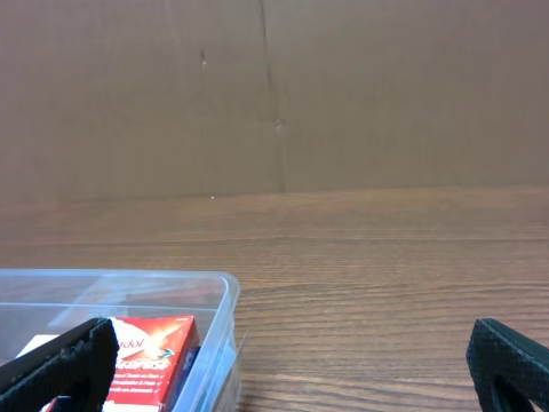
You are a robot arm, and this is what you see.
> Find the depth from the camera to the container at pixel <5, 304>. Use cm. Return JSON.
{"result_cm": 32.4}
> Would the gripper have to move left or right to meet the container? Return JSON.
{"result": "left"}
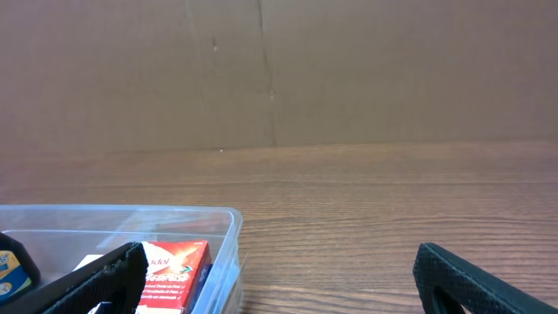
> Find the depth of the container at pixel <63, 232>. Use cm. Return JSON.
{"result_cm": 32.6}
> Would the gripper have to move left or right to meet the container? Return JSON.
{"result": "left"}
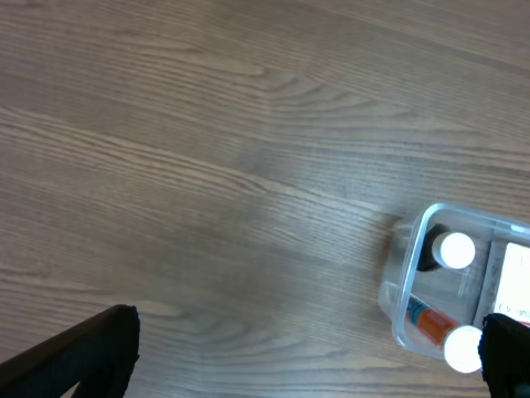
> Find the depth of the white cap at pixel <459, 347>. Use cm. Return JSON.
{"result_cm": 26.4}
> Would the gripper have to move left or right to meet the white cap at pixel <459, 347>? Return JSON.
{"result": "right"}
